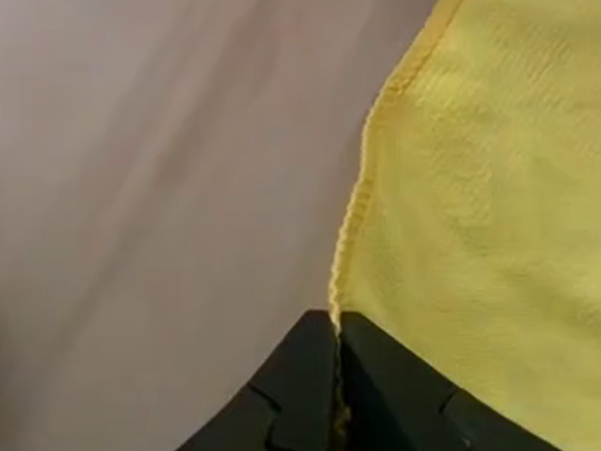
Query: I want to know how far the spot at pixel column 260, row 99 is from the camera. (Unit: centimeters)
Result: 16.0 centimeters
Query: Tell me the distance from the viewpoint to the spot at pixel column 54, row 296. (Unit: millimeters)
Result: 150 millimeters
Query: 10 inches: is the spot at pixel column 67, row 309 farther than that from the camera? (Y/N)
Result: N
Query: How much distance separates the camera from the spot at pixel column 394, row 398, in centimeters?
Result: 7.1 centimeters
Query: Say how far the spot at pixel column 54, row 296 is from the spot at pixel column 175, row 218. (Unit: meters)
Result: 0.036 meters
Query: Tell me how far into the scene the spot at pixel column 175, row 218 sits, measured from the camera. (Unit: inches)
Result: 6.1 inches
